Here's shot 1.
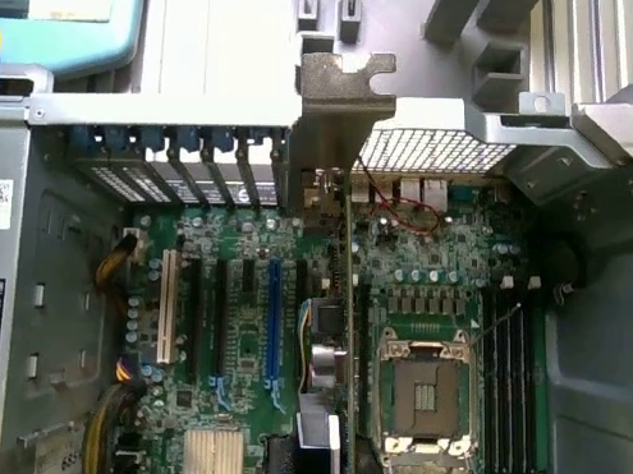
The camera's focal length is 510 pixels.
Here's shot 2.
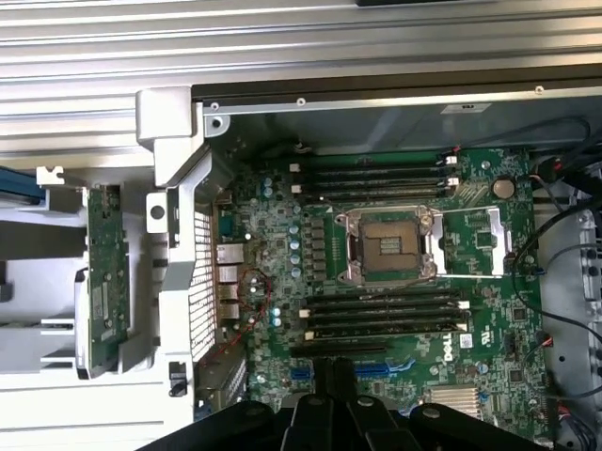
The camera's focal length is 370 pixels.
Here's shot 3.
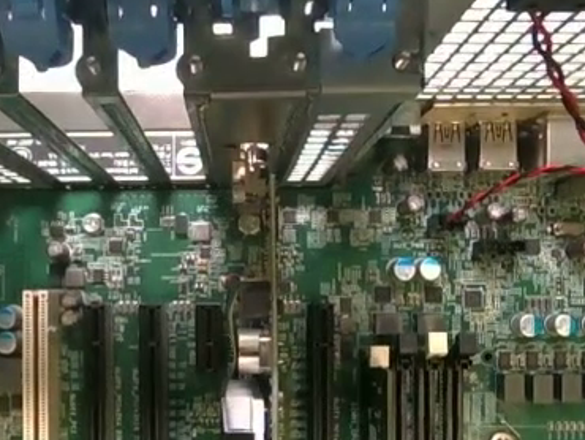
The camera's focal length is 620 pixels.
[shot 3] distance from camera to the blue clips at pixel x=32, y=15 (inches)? 4.3 inches from the camera.
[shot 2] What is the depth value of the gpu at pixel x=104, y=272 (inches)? It's roughly 12.4 inches from the lens.
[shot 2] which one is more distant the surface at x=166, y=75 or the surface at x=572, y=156 That would be the surface at x=166, y=75.
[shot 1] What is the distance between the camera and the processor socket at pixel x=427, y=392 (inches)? Roughly 15.0 inches from the viewpoint.
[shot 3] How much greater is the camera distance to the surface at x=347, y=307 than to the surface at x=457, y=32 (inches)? That's about 3.1 inches.
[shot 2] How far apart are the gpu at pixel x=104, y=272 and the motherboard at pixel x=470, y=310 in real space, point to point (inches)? Somewhere around 13.2 inches.
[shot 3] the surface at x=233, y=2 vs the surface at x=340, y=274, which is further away Probably the surface at x=340, y=274.
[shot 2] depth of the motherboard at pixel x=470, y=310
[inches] Approximately 13.9 inches.
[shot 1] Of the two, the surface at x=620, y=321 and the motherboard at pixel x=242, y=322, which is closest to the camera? Going with the surface at x=620, y=321.
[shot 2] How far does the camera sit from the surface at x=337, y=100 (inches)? It's about 8.3 inches away.
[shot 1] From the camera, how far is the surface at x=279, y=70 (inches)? I'd estimate 17.6 inches.
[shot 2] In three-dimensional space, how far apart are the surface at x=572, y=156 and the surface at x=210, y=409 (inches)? Around 13.6 inches.
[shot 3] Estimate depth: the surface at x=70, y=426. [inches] I'd estimate 8.6 inches.
